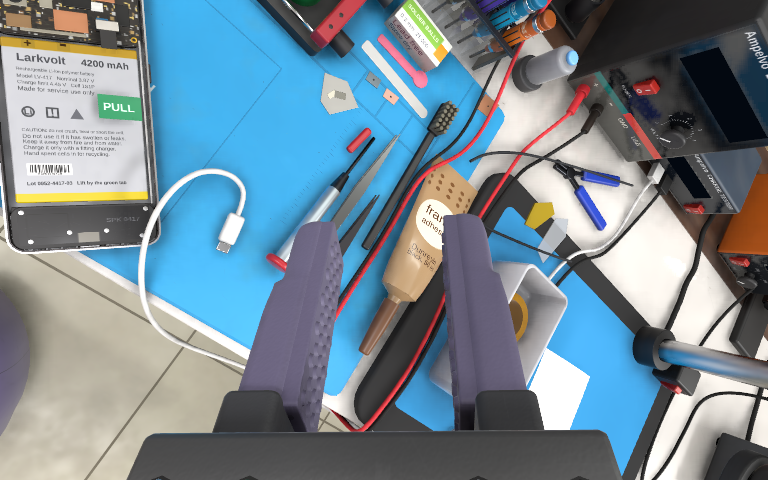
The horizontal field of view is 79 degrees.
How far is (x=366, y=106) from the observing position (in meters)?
0.354

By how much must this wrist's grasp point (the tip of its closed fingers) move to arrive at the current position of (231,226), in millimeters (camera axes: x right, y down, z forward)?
(-102, -9, 174)

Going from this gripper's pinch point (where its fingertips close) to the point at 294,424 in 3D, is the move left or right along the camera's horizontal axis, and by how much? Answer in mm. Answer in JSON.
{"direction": "left", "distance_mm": 19}

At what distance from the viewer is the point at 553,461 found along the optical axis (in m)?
0.062

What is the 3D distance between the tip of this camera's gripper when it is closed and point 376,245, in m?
0.230

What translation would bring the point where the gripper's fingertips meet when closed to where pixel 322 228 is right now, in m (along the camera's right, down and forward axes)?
(-0.018, -0.003, -0.007)

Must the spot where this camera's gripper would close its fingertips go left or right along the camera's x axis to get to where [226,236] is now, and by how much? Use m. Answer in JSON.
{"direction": "left", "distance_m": 0.105}

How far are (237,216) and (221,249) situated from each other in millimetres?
24

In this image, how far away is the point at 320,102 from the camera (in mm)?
337

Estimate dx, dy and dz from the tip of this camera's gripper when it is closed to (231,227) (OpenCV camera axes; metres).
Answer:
(-0.102, -0.008, 0.174)

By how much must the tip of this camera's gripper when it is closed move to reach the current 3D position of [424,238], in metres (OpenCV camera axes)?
(0.030, -0.001, 0.231)

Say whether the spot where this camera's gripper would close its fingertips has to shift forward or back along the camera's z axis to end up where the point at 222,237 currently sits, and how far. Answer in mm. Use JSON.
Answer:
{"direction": "forward", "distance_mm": 172}

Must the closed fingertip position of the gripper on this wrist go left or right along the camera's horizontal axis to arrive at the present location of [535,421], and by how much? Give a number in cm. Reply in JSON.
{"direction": "right", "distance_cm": 2.3}

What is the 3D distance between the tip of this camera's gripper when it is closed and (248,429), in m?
0.066

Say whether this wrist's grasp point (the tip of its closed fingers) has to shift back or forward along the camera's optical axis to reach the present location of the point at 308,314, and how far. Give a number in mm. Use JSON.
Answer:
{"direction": "back", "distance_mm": 29}

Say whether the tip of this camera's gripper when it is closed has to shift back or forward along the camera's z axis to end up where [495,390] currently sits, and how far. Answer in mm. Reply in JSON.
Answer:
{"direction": "back", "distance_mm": 50}

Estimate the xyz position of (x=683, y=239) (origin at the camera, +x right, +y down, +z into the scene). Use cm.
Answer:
(36.8, -0.1, 57.0)

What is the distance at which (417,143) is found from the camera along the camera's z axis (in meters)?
0.378
